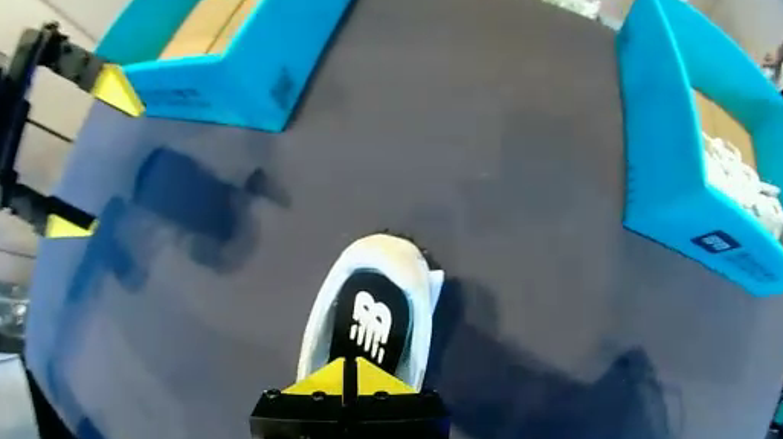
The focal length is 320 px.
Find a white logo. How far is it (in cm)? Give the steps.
Position in the image: (371, 316)
Edge pixels: (354, 324), (390, 329)
Size in the image = sqrt((390 - 354)**2 + (329 - 324)**2) = 36 px
Actual size ~ 2.8 cm
Depth = focal length * actual size / size in the image = 320 * 2.8 / 36 = 24.9 cm
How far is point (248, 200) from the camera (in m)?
0.357
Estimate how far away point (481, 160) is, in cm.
30.6
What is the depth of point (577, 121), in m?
0.286
